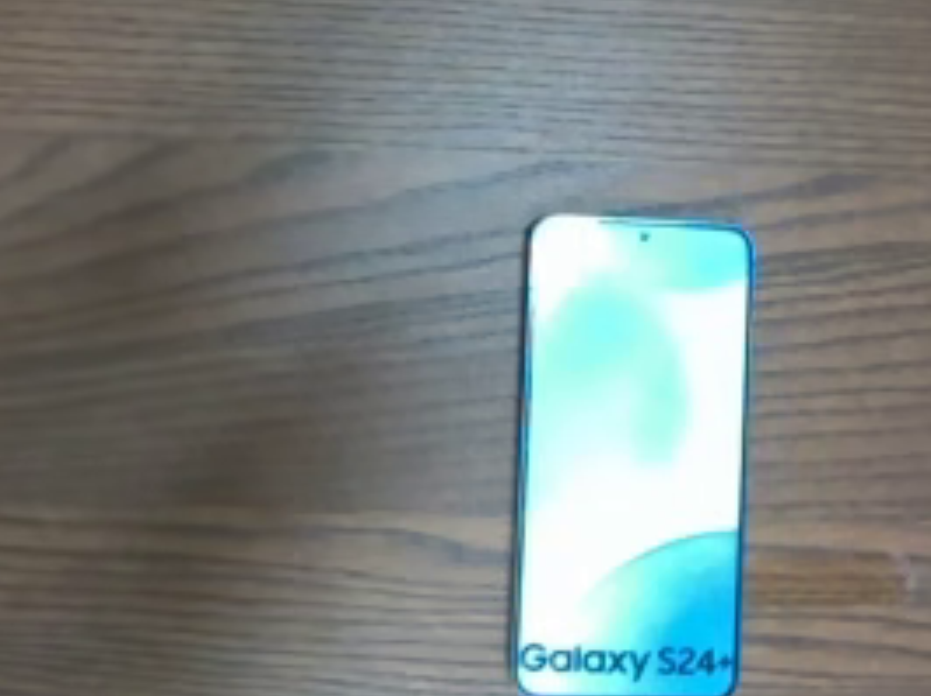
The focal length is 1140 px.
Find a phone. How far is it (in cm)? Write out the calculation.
Location: (635, 459)
Endpoints: (523, 456), (743, 464)
Size in the image = √((743 - 523)² + (464 - 456)²) = 220 px
Physical size ≈ 7.3 cm
Distance = focal length × physical size / size in the image = 1140 × 7.3 / 220 = 37.8 cm
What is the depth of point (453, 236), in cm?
38.0
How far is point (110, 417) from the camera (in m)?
0.37
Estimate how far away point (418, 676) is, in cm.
37.3
